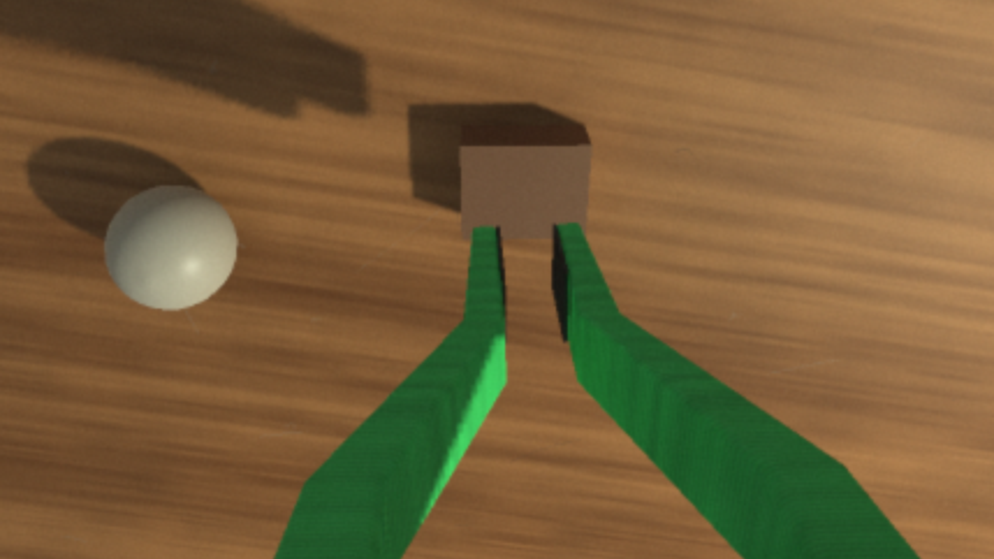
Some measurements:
left or right for the ball
Answer in JSON. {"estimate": "left"}
I need the approach-axis distance from the fingertips to the ball. Give it in millimeters. Answer in JSON. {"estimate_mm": 18}
Compute the distance between the fingertips and the block. Give it in millimeters. Answer in JSON. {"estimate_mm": 30}
